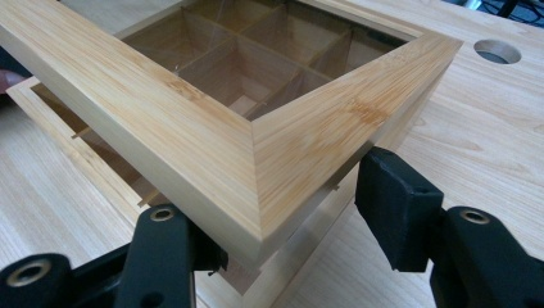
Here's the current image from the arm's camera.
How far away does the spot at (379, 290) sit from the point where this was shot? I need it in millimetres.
181 millimetres.
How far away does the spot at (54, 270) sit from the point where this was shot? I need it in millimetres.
54 millimetres.
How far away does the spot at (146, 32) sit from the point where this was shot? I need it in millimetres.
238 millimetres.
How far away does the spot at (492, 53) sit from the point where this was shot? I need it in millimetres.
349 millimetres.
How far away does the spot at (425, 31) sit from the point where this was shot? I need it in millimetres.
212 millimetres.
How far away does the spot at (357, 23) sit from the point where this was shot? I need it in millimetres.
234 millimetres.
